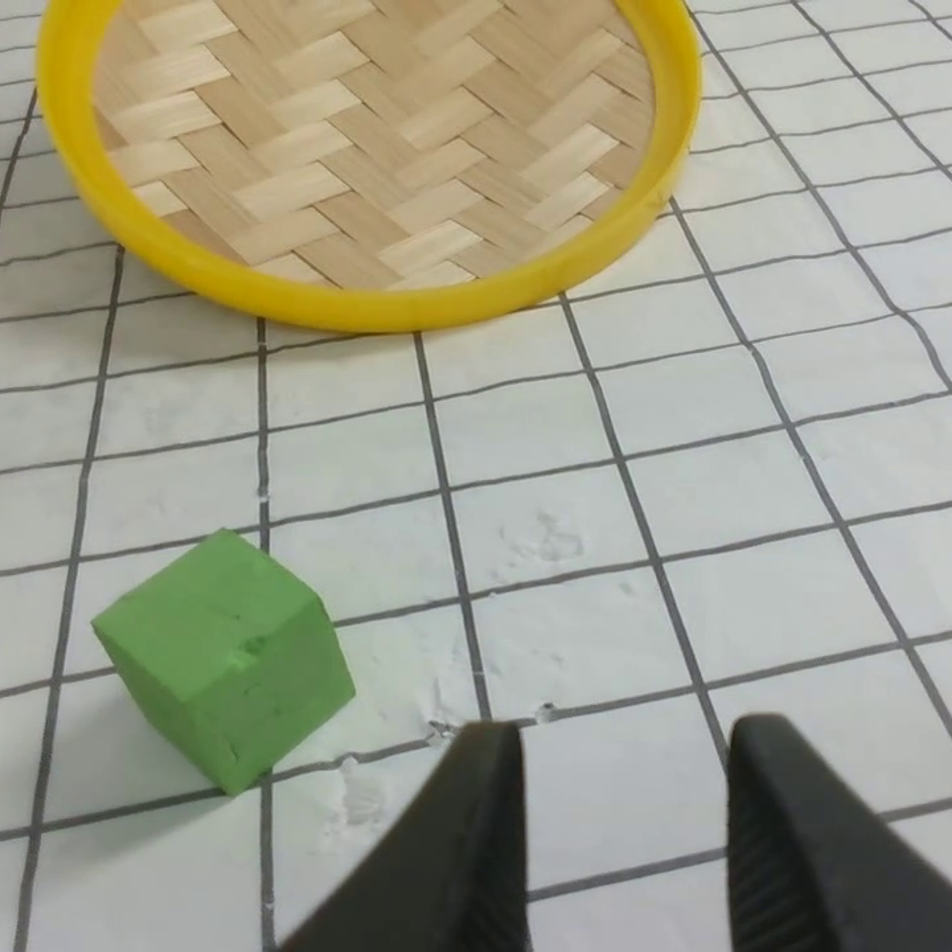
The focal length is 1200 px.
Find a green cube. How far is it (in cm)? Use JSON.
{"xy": [226, 655], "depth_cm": 22.6}
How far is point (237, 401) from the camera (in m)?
0.344
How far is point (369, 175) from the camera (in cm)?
40.3
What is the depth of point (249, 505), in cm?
31.0
